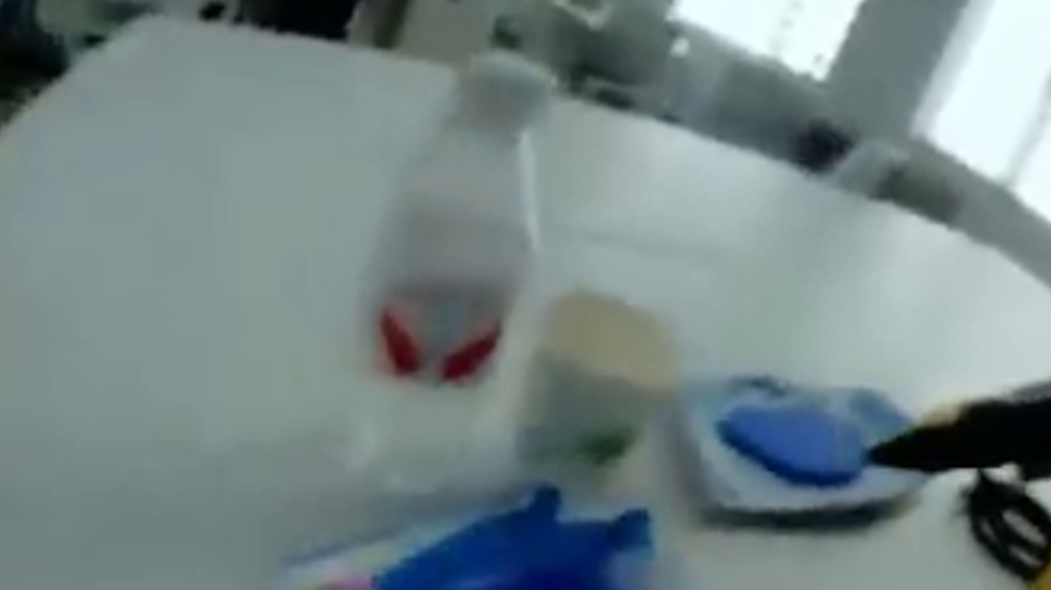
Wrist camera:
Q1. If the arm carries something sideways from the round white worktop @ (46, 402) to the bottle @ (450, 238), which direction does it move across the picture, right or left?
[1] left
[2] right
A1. 2

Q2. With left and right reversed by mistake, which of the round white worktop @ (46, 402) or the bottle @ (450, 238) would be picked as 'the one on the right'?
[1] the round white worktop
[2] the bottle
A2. 1

